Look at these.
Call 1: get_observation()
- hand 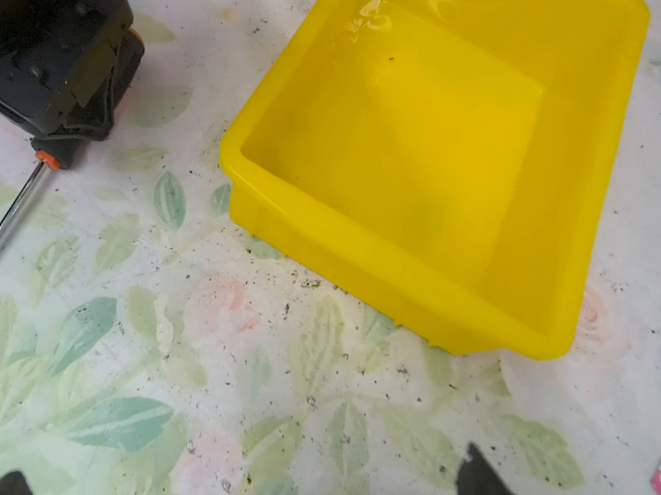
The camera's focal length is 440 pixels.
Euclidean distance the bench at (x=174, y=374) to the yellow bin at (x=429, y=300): 5 inches
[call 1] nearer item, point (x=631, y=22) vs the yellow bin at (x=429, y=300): The yellow bin at (x=429, y=300)
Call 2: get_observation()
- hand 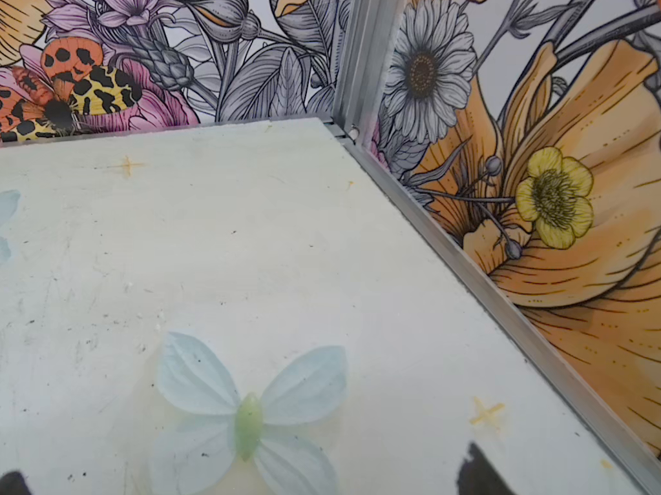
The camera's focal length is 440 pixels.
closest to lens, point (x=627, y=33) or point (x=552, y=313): Point (x=627, y=33)
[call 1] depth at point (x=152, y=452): 8 inches
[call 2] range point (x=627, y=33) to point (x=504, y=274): 7 inches
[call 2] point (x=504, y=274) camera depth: 15 inches
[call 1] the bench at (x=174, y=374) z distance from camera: 9 inches
